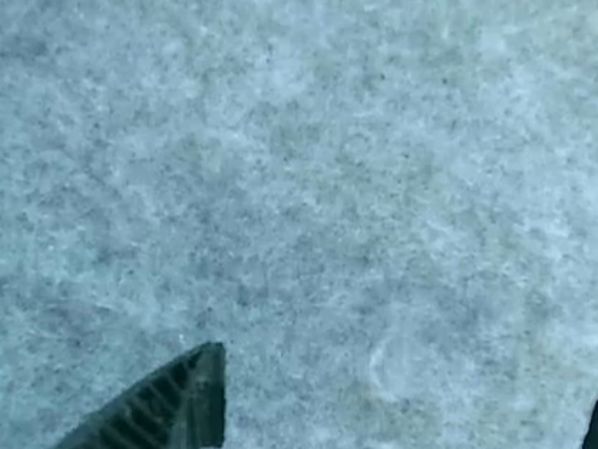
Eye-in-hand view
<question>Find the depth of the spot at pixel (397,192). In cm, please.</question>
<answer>14.7 cm.</answer>
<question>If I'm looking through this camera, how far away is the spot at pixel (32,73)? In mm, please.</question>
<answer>146 mm.</answer>
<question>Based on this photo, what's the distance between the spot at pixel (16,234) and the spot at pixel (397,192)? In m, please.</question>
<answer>0.084 m.</answer>
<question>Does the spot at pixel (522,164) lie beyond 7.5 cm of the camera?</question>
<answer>Yes.</answer>
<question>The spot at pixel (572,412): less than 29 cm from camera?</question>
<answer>Yes.</answer>
